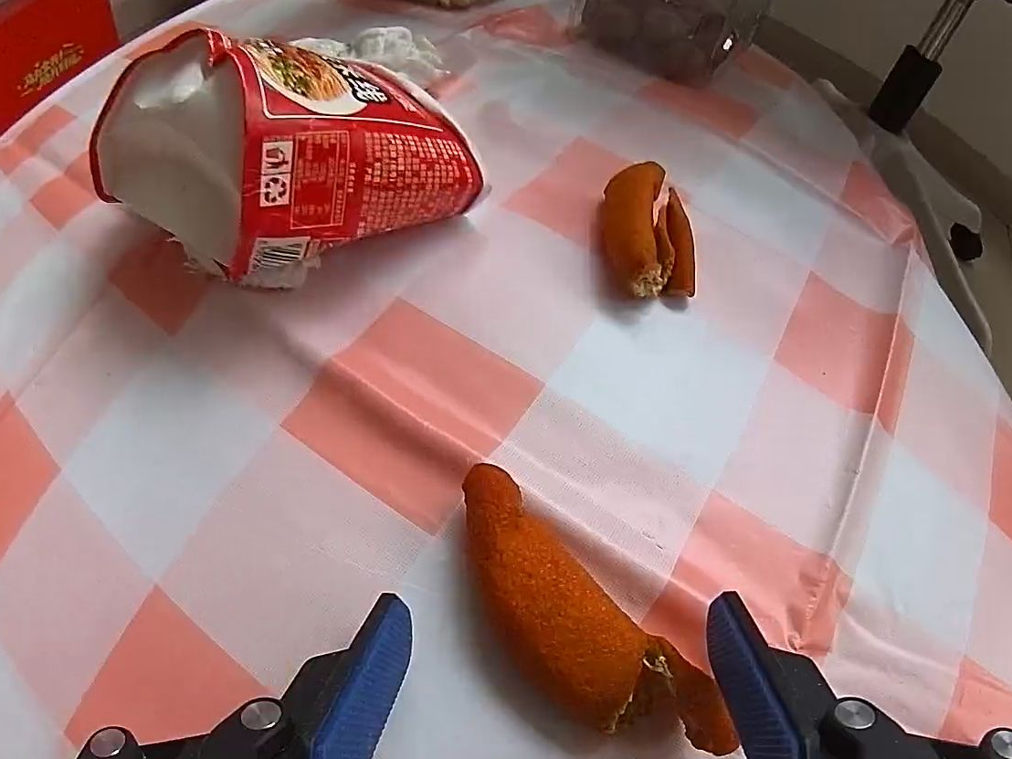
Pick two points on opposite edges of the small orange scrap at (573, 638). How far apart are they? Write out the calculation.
Real size ≈ 2.6 cm
Edges: (532, 680), (612, 600)
Size in the image = sqrt((612 - 532)^2 + (680 - 600)^2) = 113 px
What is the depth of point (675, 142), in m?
0.222
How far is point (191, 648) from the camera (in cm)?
11.6
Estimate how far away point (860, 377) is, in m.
0.185
